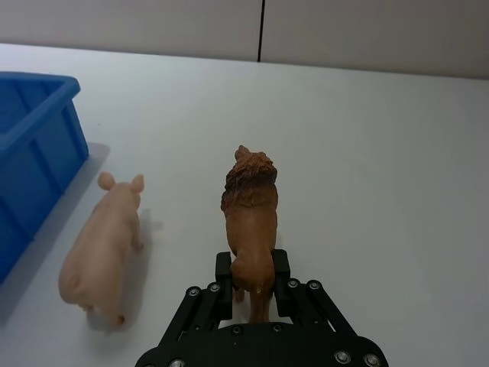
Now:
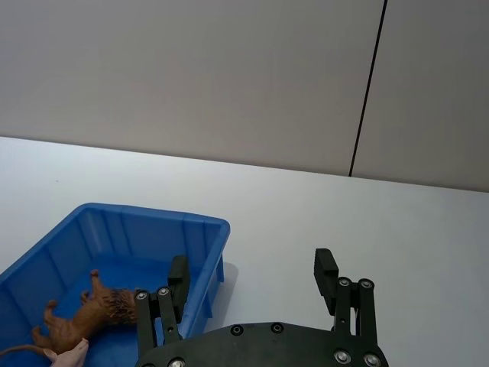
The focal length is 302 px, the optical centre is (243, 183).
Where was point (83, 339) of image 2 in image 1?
out of view
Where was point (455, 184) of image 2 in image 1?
[364, 67]
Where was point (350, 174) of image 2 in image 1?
[258, 61]
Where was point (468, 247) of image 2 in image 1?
[366, 118]
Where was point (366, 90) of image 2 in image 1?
out of view
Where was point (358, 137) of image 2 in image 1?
[263, 12]
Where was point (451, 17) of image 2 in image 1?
out of view
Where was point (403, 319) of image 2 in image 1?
[289, 181]
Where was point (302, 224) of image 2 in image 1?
[195, 105]
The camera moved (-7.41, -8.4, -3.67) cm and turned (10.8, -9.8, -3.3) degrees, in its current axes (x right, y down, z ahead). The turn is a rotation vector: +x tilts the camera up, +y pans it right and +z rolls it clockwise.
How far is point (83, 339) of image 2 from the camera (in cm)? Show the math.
Match in image 1: out of view, so can't triangulate
Depth by eye ≈ 25.7 cm
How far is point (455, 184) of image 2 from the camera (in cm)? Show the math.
Match in image 1: (364, 67)
Lens distortion: small
Without the rotation = (364, 67) rotated by (-10.8, 9.8, 3.3) degrees = (426, 130)
Shift in y = 130 - 184 = -54 px
Pixels from centre = 130 - 183 = -53 px
Depth = (focal length · move down - pixels from centre · move ahead) / shift = (302 · (-8.4) - (-53) · (-3.67)) / (-54) = (-2536.8 - 194.51) / (-54) = -2731.31 / (-54) = 50.6 cm
